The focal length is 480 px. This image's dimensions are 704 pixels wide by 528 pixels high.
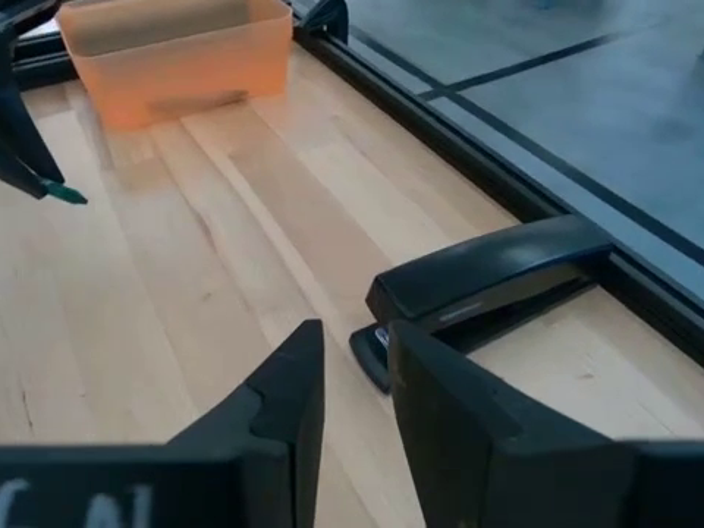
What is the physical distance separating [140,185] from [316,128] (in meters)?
0.151

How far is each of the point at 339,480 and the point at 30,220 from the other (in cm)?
26.9

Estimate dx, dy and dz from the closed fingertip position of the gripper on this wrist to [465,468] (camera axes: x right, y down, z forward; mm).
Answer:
(14, 11, -40)

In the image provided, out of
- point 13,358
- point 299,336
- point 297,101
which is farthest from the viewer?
point 297,101

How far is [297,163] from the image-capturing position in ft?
1.210

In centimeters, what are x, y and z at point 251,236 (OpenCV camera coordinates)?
(-6.7, -1.8, 31.2)

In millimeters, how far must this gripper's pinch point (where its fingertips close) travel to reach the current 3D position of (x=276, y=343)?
157

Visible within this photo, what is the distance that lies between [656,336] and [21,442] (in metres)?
0.333

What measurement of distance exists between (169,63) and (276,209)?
16.0 cm

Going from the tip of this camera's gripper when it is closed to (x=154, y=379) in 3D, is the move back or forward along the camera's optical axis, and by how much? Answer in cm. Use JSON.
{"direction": "forward", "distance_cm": 13.0}

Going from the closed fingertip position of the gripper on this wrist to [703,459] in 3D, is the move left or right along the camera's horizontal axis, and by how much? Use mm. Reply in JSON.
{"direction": "right", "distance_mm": 23}

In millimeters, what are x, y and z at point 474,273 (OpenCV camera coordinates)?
(58, 4, 233)

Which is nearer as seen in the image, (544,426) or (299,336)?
(544,426)

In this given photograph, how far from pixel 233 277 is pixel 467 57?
2.540 m

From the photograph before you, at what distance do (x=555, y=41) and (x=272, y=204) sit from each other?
2.860 m

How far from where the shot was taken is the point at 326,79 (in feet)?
1.511

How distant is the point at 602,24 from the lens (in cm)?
284.2

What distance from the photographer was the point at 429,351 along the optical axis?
0.090 metres

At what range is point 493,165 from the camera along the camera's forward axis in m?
0.347

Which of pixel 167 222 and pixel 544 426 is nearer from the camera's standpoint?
pixel 544 426

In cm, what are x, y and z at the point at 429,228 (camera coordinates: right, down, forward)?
(5.1, -2.4, 32.6)

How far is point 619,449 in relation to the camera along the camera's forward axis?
0.135 ft

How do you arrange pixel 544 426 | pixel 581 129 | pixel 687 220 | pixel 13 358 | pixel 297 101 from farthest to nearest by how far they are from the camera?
1. pixel 581 129
2. pixel 687 220
3. pixel 297 101
4. pixel 13 358
5. pixel 544 426

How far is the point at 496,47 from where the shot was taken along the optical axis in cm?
258.6

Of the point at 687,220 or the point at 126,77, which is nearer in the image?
the point at 126,77

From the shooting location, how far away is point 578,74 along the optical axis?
2406 mm

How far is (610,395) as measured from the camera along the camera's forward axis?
250 mm
